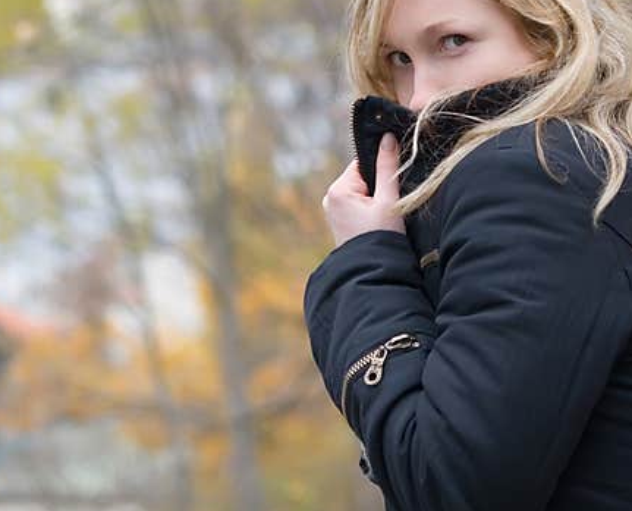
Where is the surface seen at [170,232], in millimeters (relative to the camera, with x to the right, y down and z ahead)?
(-2356, -369, 52990)

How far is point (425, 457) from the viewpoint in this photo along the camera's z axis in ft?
10.7

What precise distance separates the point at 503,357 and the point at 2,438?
54513 millimetres

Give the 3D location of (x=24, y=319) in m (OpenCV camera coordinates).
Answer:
(-5.65, 1.23, 63.09)

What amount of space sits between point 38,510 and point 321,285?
57092 millimetres

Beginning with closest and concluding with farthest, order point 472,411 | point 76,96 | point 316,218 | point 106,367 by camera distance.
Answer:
point 472,411
point 316,218
point 76,96
point 106,367

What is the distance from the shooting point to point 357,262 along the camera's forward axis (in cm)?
364

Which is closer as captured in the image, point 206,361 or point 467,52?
point 467,52

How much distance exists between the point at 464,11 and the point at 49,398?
53528mm

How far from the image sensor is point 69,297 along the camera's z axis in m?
58.8

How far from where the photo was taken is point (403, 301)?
3.55 meters

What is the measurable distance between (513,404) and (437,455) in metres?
0.10

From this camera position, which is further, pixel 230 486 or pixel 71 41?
pixel 230 486

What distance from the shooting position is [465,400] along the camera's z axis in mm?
3224

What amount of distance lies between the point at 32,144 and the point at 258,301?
22.7 feet

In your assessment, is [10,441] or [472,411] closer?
[472,411]

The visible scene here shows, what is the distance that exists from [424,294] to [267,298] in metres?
49.6

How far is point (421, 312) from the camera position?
3.55 meters

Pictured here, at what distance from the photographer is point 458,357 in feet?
10.7

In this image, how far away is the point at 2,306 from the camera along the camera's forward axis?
2334 inches

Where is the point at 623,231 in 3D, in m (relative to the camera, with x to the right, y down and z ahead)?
(0.31, -0.02, 3.33)

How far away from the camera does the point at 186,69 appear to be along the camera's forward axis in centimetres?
4619

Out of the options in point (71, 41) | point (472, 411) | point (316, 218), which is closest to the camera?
point (472, 411)
